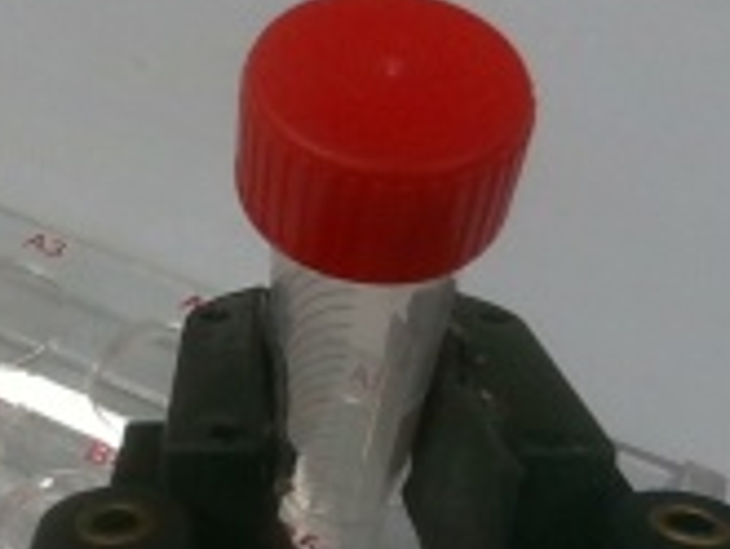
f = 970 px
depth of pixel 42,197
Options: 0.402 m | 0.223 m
0.223 m
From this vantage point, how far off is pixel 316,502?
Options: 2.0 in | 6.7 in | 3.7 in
3.7 in
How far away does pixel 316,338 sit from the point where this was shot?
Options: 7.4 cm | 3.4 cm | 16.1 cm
7.4 cm
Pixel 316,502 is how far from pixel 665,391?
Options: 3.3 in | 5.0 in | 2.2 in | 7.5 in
5.0 in
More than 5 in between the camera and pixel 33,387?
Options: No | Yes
Yes
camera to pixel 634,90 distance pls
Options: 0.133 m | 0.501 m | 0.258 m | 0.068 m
0.258 m
